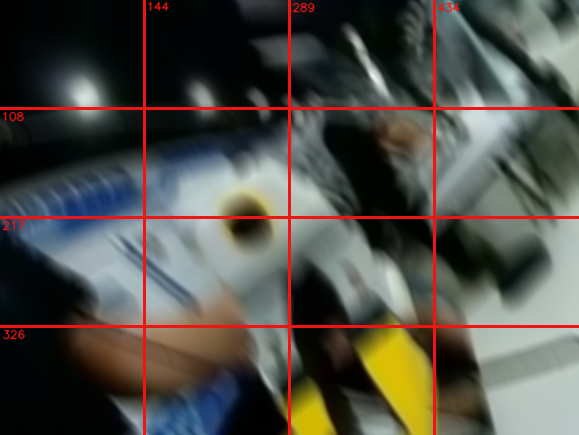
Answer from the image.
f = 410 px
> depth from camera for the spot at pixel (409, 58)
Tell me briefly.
Roughly 4.83 m from the viewpoint.
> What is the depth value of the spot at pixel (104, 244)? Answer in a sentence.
The depth is 2.00 m.
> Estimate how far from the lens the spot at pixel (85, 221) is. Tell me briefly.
Depth: 2.07 m.
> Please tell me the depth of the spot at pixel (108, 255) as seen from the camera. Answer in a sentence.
Its depth is about 1.96 m.
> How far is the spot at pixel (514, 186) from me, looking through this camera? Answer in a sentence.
Its depth is about 1.60 m.
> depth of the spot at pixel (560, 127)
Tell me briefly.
1.83 m or so.
